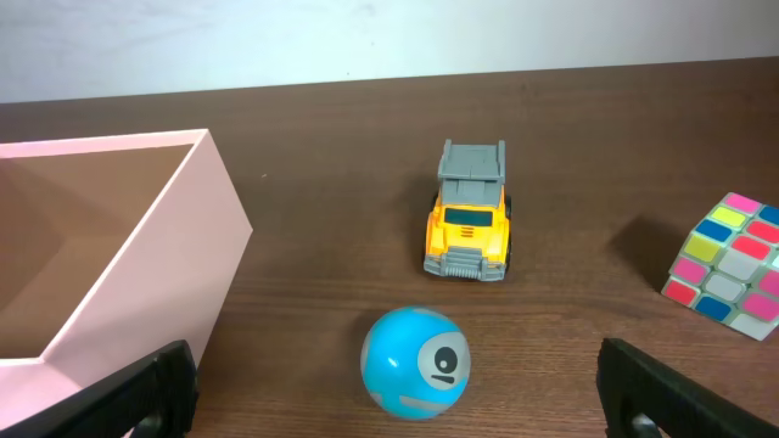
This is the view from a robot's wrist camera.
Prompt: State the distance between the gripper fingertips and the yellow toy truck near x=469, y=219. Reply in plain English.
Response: 19.0 cm in a straight line.

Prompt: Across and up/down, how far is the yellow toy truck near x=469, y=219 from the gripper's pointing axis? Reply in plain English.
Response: The gripper should go 5.6 cm to the right and 4.4 cm down.

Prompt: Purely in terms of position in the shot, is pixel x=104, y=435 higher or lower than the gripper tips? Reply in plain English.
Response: Pixel x=104, y=435 is lower in the shot.

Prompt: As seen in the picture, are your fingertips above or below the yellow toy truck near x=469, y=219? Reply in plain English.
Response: In the picture, the fingertips are below the yellow toy truck near x=469, y=219.

